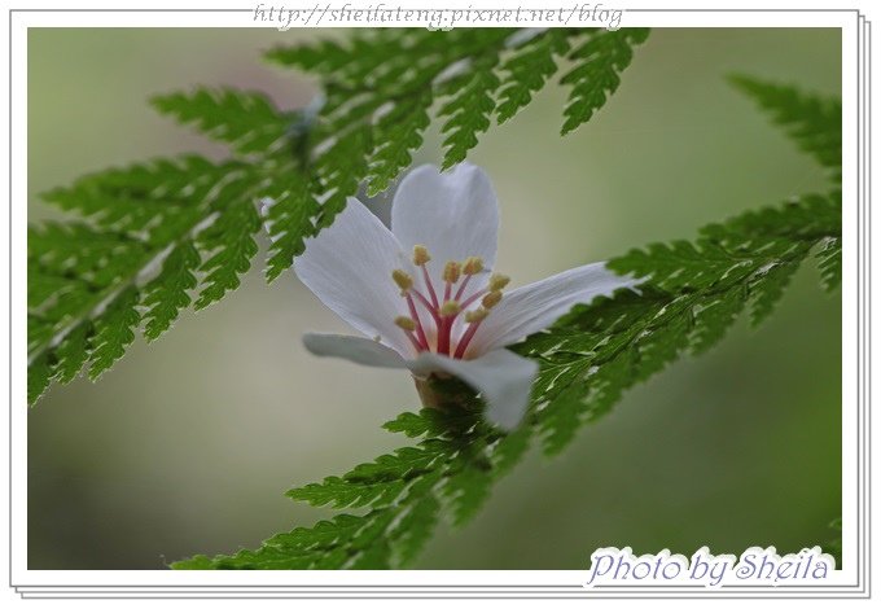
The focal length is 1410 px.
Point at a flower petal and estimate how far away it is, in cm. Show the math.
Location: (544, 305)
Endpoints: (468, 349), (629, 276)
Size in pixels = sqrt((629 - 468)^2 + (349 - 276)^2) = 177 px
True size: about 2.1 cm
Depth = focal length * true size / size in pixels = 1410 * 2.1 / 177 = 16.7 cm
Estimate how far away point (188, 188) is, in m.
0.14
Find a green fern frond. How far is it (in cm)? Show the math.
Location: (561, 389)
Endpoints: (172, 565), (836, 197)
Size in pixels = sqrt((836 - 172)^2 + (565 - 197)^2) = 759 px
True size: about 8.6 cm
Depth = focal length * true size / size in pixels = 1410 * 8.6 / 759 = 16.0 cm
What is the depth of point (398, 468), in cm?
16.1
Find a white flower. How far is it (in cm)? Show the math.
Location: (438, 288)
Endpoints: (264, 202), (544, 327)
Size in pixels = sqrt((544 - 264)^2 + (327 - 202)^2) = 307 px
True size: about 3.7 cm
Depth = focal length * true size / size in pixels = 1410 * 3.7 / 307 = 17.0 cm
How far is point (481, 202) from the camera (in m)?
0.18
